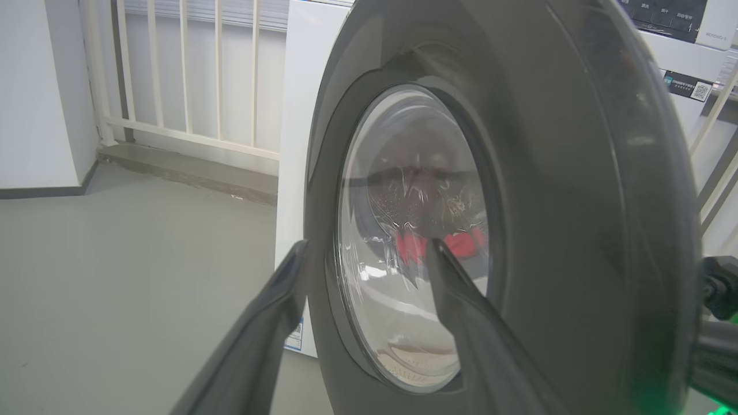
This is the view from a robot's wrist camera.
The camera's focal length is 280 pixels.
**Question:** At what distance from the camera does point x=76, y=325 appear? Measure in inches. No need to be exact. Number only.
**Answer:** 25

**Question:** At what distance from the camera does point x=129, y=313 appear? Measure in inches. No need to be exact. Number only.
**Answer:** 28

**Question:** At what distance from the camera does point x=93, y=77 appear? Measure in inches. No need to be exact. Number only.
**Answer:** 51

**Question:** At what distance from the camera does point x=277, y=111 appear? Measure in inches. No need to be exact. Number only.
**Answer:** 51

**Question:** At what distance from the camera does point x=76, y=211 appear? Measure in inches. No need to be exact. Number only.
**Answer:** 43

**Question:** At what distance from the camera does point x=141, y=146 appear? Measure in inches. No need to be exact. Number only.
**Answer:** 60

